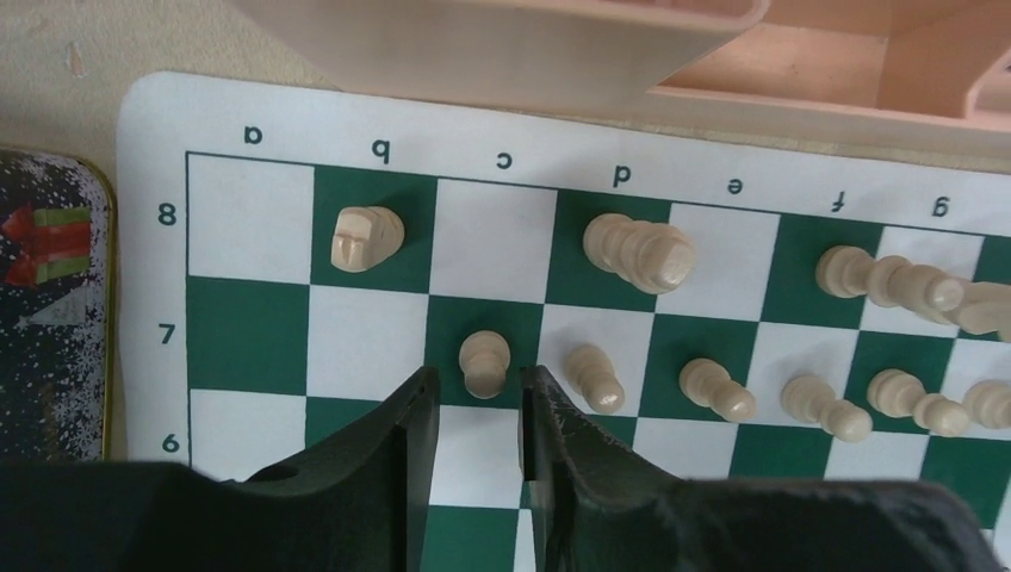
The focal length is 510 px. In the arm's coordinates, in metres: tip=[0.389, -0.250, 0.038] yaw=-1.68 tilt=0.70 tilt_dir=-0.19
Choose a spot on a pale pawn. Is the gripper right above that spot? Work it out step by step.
Pale pawn: pixel (485, 359)
Going straight down, the gripper lands at: (486, 377)
Gap right in the picture ≈ 0.001 m
Gap up in the picture ≈ 0.004 m
Picture right, in the arm's axes = (cos(yaw), sin(yaw)) = (cos(-1.68), sin(-1.68)) = (-0.109, -0.994)
Picture up, in the arm's axes = (-sin(yaw), cos(yaw)) = (0.994, -0.109)
Move = gap right * picture right + gap up * picture up = 0.001 * (-0.109, -0.994) + 0.004 * (0.994, -0.109) = (0.004, -0.001) m
Goal = tip + move = (0.389, -0.250) + (0.004, -0.001) = (0.393, -0.251) m
Length of the move = sqrt(0.004^2 + (-0.001)^2) = 0.004 m
Lined up (within 0.02 m)? 0.004 < 0.02, so yes
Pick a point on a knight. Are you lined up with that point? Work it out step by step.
Knight: pixel (363, 236)
Going straight down, the gripper lands at: (486, 377)
Gap right in the picture ≈ -0.030 m
Gap up in the picture ≈ 0.041 m
Picture right, in the arm's axes = (cos(yaw), sin(yaw)) = (cos(-1.68), sin(-1.68)) = (-0.109, -0.994)
Picture up, in the arm's axes = (-sin(yaw), cos(yaw)) = (0.994, -0.109)
Move = gap right * picture right + gap up * picture up = -0.030 * (-0.109, -0.994) + 0.041 * (0.994, -0.109) = (0.044, 0.025) m
Goal = tip + move = (0.389, -0.250) + (0.044, 0.025) = (0.433, -0.225) m
Length of the move = sqrt(0.044^2 + 0.025^2) = 0.051 m
Lined up (within 0.02 m)? 0.051 >= 0.02, so no
